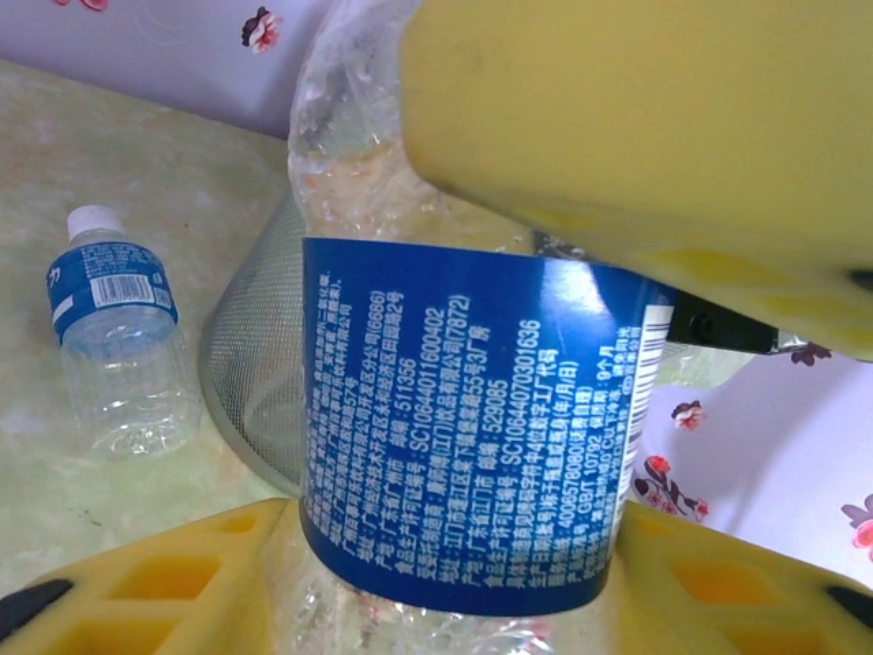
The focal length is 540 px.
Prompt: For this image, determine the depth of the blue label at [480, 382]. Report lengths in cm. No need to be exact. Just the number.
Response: 6

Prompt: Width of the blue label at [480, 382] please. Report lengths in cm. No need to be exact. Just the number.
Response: 4

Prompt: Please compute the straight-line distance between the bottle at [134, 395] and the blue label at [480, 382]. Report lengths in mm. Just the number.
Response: 299

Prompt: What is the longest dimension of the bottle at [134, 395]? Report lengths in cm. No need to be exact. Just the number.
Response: 16

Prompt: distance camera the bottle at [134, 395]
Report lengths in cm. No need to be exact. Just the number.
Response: 30

